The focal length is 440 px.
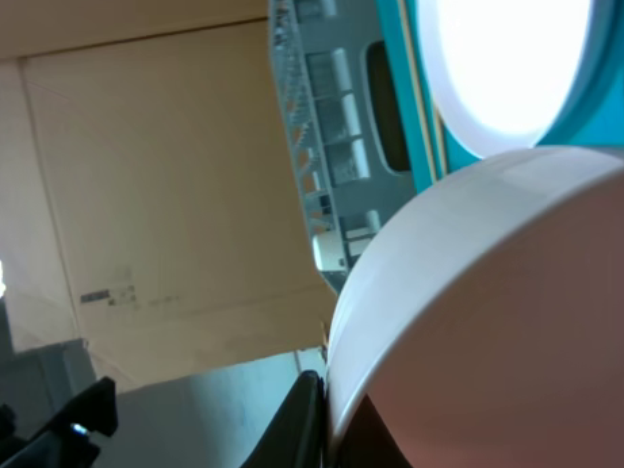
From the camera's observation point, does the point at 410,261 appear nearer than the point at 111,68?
Yes

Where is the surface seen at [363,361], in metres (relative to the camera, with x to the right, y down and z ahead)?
(0.008, 0.020, 0.070)

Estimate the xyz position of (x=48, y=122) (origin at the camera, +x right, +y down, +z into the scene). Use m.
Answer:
(-0.613, -0.260, 1.035)

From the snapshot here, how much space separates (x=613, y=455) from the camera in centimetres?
12.2

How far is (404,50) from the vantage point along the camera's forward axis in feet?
1.435

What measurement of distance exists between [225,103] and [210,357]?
633mm

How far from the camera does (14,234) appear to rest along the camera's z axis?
3.475 feet

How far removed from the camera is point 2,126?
1033mm

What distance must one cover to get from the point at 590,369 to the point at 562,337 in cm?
1.4

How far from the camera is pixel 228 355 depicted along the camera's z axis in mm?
1126

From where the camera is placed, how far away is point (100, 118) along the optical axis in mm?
1038

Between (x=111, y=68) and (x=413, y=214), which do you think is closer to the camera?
(x=413, y=214)

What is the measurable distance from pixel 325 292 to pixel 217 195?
0.358 meters

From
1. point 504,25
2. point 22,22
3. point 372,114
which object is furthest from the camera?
point 22,22

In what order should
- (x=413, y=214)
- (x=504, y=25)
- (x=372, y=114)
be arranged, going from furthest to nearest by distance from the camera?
1. (x=372, y=114)
2. (x=504, y=25)
3. (x=413, y=214)

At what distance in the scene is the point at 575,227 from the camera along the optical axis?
0.369 feet

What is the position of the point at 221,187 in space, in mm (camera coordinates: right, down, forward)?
(-218, -113, 1070)

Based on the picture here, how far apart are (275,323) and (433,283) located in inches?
42.37

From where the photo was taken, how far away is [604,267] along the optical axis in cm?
11.8

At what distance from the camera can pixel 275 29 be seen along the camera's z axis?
0.825 m

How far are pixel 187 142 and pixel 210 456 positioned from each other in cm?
331.2

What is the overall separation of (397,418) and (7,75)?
1.222 m
